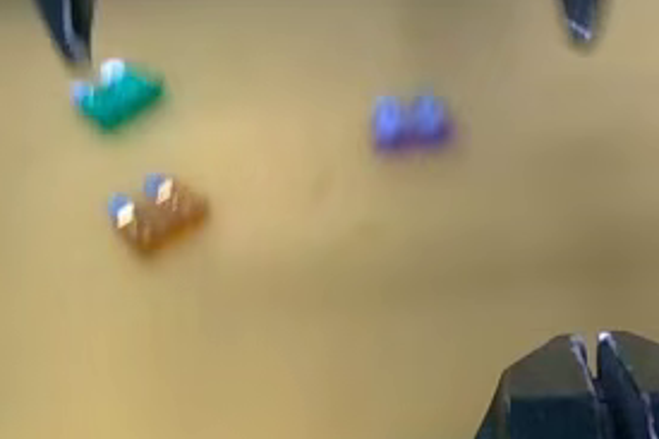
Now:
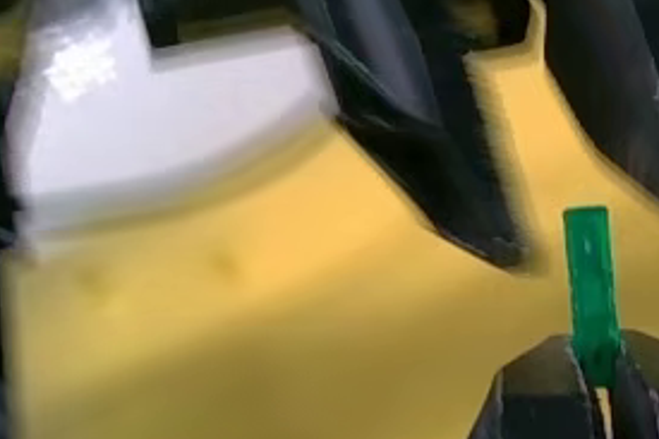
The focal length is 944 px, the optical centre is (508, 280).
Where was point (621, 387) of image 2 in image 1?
on the gripper
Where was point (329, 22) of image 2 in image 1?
out of view
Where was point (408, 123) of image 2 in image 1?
moved
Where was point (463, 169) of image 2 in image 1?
moved
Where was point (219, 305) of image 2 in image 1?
out of view
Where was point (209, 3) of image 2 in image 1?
out of view
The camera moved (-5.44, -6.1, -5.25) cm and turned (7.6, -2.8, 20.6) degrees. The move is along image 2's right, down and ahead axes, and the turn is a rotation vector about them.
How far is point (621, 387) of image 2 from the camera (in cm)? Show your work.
Match in image 1: it moves with the camera, so can't triangulate
Depth by eye ≈ 8.2 cm
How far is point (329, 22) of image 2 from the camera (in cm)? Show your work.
Match in image 1: out of view, so can't triangulate
Depth by eye ≈ 13.5 cm
